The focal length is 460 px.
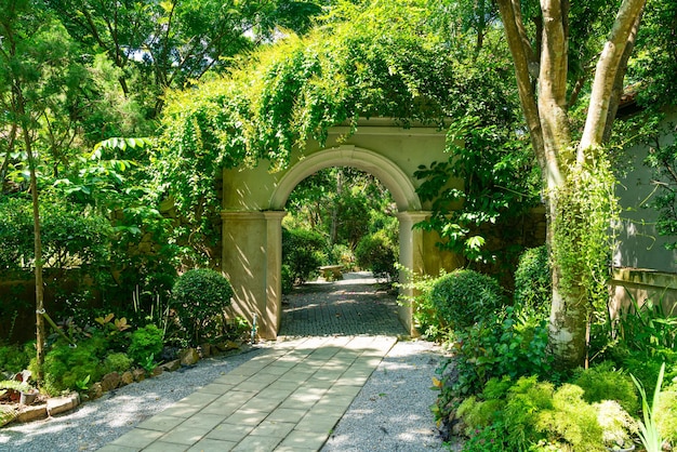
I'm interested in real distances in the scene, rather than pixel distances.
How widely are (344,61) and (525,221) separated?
402 centimetres

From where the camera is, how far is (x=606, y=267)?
3.52m

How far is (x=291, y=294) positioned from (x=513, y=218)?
6908mm

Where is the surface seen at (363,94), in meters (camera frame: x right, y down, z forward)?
(0.38, -1.98, 6.91)

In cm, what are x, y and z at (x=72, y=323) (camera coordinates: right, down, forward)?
(-331, 122, 573)

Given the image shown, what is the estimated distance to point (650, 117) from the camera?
18.9 ft

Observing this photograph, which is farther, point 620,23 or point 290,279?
point 290,279

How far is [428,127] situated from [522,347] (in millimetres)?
4435

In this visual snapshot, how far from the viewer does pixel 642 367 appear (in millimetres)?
3543

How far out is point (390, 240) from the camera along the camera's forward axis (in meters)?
13.9

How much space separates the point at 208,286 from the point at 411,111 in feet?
13.4

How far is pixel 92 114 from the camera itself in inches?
210

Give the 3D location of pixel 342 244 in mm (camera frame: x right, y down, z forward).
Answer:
(160, 798, 19359)

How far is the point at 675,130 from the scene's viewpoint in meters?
5.76

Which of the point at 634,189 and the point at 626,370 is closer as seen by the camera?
the point at 626,370

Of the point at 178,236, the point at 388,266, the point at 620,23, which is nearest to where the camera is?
the point at 620,23

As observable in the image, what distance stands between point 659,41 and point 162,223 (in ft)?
22.7

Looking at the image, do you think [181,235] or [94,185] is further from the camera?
[181,235]

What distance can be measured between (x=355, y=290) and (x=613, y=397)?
10.3 meters

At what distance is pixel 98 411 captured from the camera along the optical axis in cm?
440

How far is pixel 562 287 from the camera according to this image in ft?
12.1

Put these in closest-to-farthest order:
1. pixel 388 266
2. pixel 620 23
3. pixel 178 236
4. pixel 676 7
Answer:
1. pixel 620 23
2. pixel 676 7
3. pixel 178 236
4. pixel 388 266

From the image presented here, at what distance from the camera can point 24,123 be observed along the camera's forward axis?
15.0 ft
